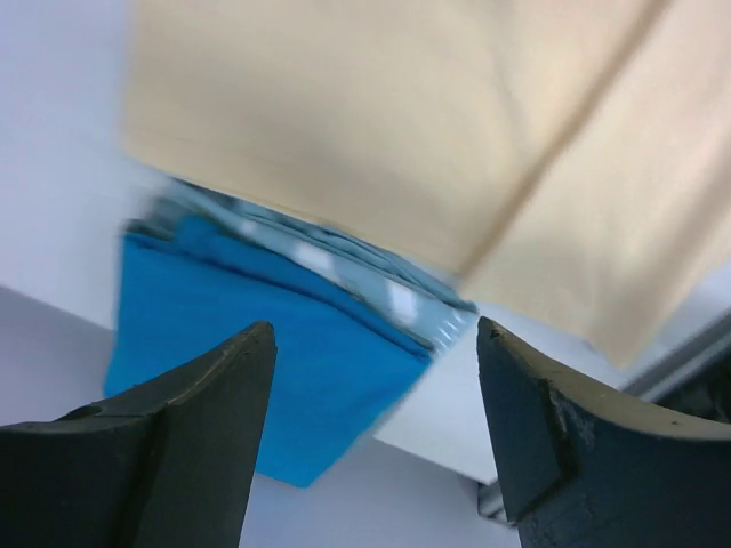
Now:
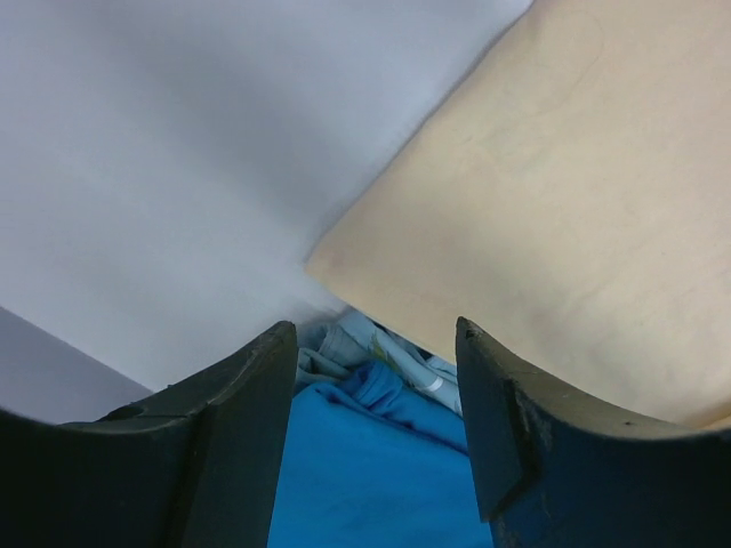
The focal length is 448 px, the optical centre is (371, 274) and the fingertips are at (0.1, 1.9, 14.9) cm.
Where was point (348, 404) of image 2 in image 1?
[162, 250]
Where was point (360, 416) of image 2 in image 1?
[175, 260]
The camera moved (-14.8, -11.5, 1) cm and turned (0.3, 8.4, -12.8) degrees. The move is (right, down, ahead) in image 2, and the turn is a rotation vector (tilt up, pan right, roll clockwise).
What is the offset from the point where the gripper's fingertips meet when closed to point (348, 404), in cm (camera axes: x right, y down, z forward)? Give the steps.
Match in image 1: (162, 250)
Lens distortion: small
Without the rotation = (162, 250) rotated by (-0.3, -8.4, 12.8) degrees = (88, 193)
Parallax in x = 88 - 348 = -260 px
Pixels from centre = 88 - 371 = -283 px
Depth = (focal length * move right - pixels from centre * move ahead) / parallax = (448 * (-14.8) - (-283) * 1) / (-260) = (-6630.4 - (-283)) / (-260) = -6347.4 / (-260) = 24.4 cm
Right of the camera = (x - centre x) * depth / focal length = (348 - 371) * 24.4 / 448 = -1.3 cm
Down from the camera = (y - centre y) * depth / focal length = (404 - 274) * 24.4 / 448 = 7.1 cm
Offset = (right, down, depth) - fingertips = (-1.3, 7.1, 24.4) - (0.1, 1.9, 14.9) = (-1.4, 5.2, 9.5) cm
Between the fingers? no
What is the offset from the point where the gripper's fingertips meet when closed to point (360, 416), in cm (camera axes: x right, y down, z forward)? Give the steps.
Match in image 1: (175, 260)
Lens distortion: small
Without the rotation = (175, 260) rotated by (-0.3, -8.4, 12.8) degrees = (100, 207)
Parallax in x = 100 - 360 = -260 px
Pixels from centre = 100 - 371 = -271 px
Depth = (focal length * move right - pixels from centre * move ahead) / parallax = (448 * (-14.8) - (-271) * 1) / (-260) = (-6630.4 - (-271)) / (-260) = -6359.4 / (-260) = 24.5 cm
Right of the camera = (x - centre x) * depth / focal length = (360 - 371) * 24.5 / 448 = -0.6 cm
Down from the camera = (y - centre y) * depth / focal length = (416 - 274) * 24.5 / 448 = 7.8 cm
Offset = (right, down, depth) - fingertips = (-0.6, 7.8, 24.5) - (0.1, 1.9, 14.9) = (-0.7, 5.9, 9.6) cm
Between the fingers? no
